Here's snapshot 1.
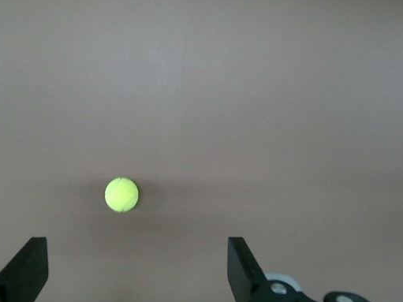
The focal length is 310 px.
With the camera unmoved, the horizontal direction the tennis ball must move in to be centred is right.
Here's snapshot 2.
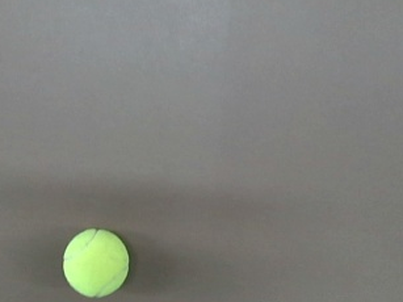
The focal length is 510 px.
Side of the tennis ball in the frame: left.
